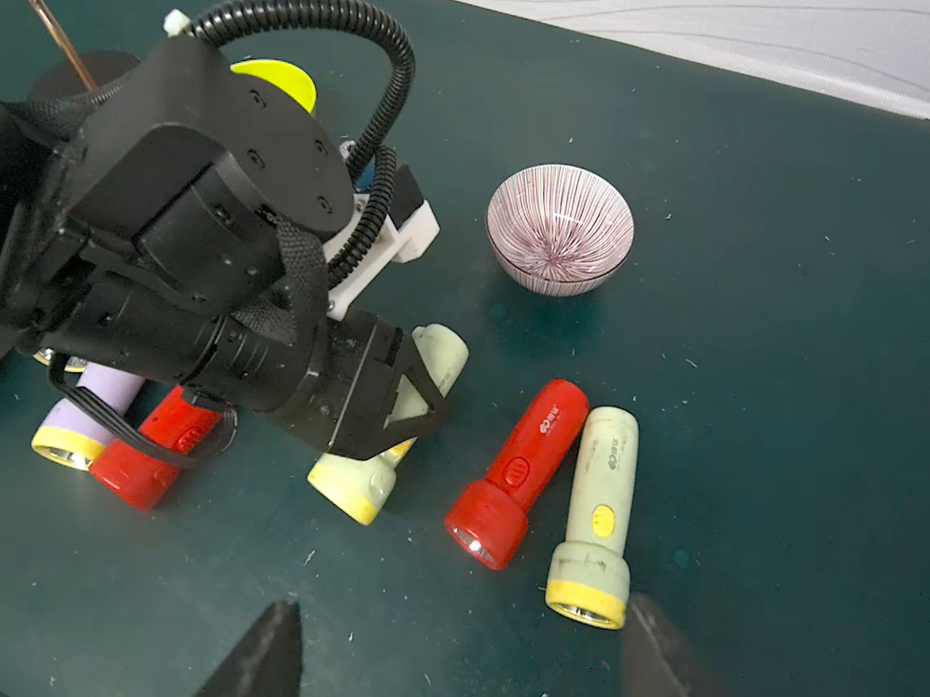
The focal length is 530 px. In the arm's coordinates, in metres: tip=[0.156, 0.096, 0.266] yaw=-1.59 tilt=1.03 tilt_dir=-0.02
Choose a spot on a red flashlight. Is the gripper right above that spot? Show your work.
Red flashlight: at (490, 514)
Spot straight below the gripper: (459, 674)
Offset right in the image ≈ 0.020 m
Offset up in the image ≈ 0.075 m
Image right, in the arm's axes = (cos(yaw), sin(yaw)) = (cos(-1.59), sin(-1.59)) = (-0.019, -1.000)
Image up, in the arm's axes = (-sin(yaw), cos(yaw)) = (1.000, -0.019)
Move = offset right * image right + offset up * image up = 0.020 * (-0.019, -1.000) + 0.075 * (1.000, -0.019) = (0.075, -0.021) m
New position = tip + move = (0.156, 0.096) + (0.075, -0.021) = (0.231, 0.075) m
Length of the move = sqrt(0.075^2 + (-0.021)^2) = 0.078 m
Lined up (within 0.02 m)? 0.078 >= 0.02, so no
